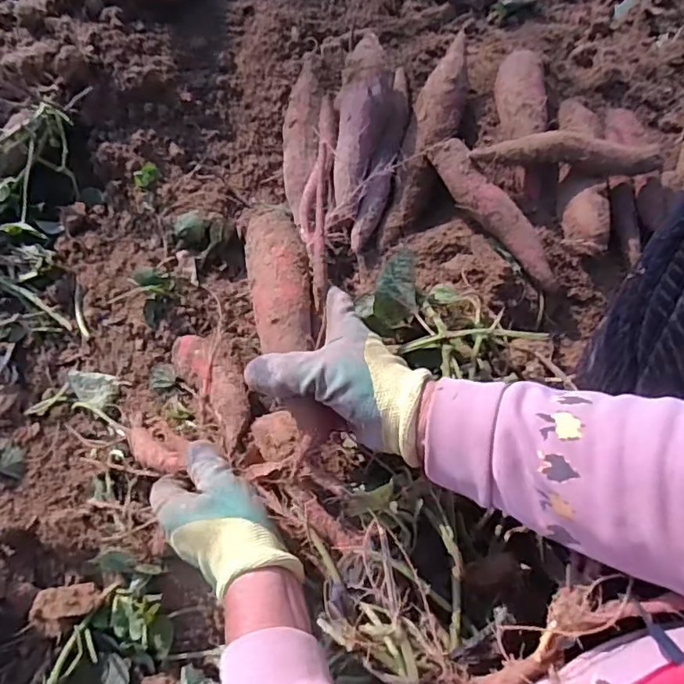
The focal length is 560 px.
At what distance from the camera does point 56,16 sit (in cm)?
67.2

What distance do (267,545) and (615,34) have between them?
79.8 centimetres

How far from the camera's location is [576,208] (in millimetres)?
605

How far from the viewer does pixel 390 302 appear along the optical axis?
0.517 meters

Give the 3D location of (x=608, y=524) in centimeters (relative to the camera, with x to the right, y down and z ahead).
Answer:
(14.5, 10.0, 30.3)

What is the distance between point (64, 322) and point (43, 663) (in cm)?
35.8

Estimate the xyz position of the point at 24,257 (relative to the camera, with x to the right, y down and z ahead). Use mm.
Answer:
(-382, -102, 670)

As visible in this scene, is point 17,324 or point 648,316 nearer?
point 648,316

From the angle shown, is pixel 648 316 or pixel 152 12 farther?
pixel 152 12

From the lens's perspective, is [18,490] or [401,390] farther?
[18,490]

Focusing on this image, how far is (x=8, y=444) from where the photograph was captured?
58.5cm

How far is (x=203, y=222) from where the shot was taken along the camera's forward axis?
25.26 inches

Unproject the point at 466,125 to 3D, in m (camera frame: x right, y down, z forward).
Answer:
(0.153, -0.265, 0.680)

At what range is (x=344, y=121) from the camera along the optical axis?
637 mm

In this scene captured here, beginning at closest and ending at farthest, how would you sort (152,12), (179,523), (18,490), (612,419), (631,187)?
(612,419) → (179,523) → (18,490) → (631,187) → (152,12)

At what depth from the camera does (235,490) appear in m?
0.403

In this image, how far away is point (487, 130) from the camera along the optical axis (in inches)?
26.06

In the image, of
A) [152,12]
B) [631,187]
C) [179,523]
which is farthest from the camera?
[152,12]

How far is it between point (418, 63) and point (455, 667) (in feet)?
2.167

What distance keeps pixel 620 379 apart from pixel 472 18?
0.642 m

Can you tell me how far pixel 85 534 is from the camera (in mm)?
576

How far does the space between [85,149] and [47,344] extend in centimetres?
23.9

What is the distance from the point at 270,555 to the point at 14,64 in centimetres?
62.3
